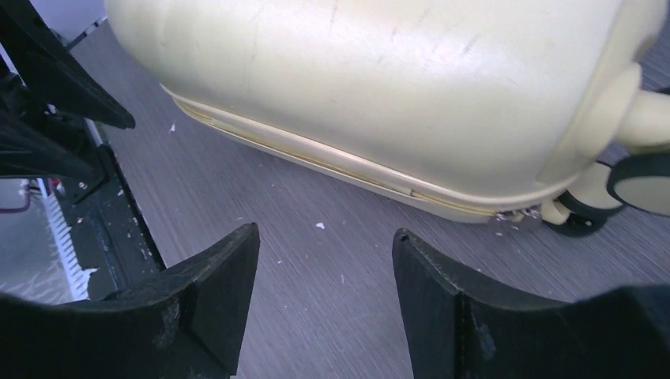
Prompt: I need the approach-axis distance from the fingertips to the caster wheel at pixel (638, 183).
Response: 21 millimeters

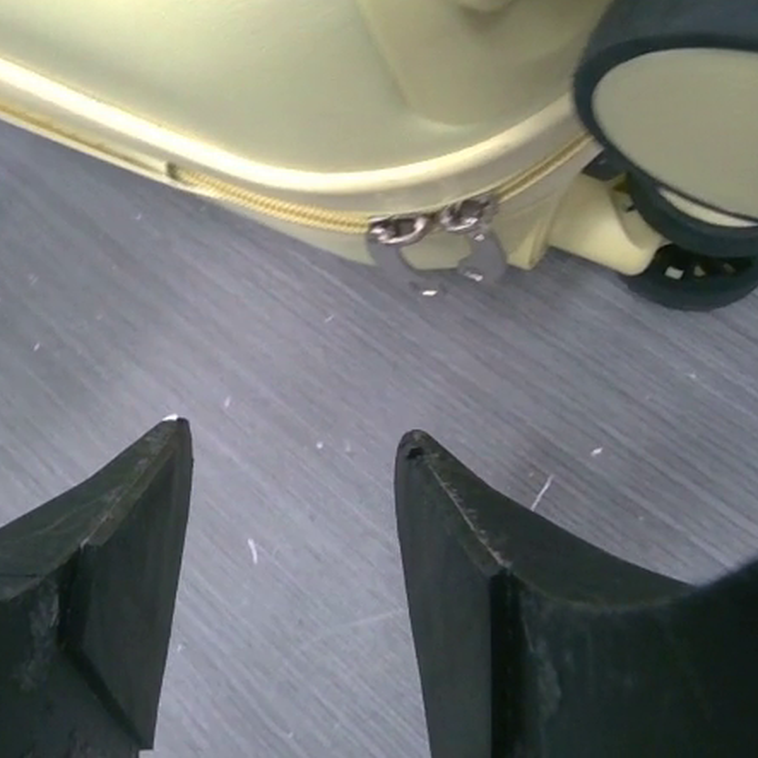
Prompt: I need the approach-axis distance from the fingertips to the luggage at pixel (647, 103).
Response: 8 millimeters

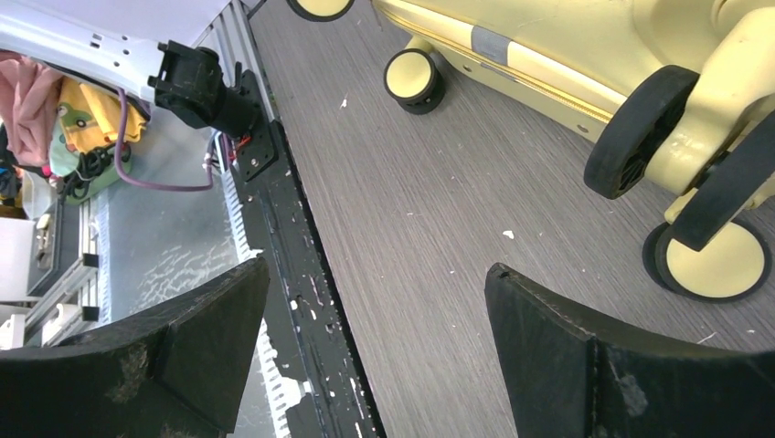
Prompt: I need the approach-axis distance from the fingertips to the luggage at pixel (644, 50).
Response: 81 millimeters

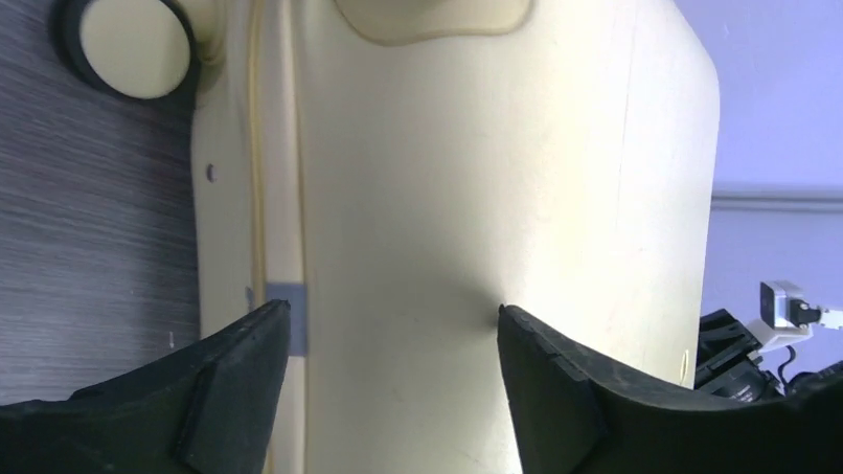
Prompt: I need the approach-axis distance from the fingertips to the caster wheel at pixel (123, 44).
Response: 153 millimeters

